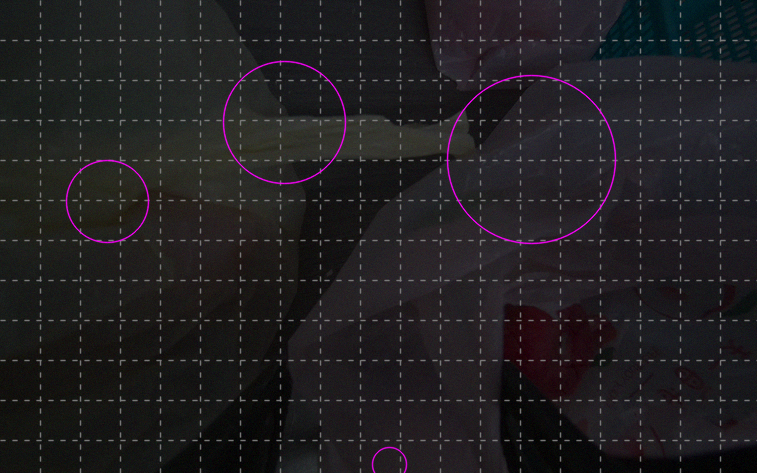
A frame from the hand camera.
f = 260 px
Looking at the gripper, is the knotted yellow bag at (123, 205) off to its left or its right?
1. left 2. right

1

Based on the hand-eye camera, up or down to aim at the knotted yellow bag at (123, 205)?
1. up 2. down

1

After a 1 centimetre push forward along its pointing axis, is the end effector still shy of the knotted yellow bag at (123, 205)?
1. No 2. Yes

2

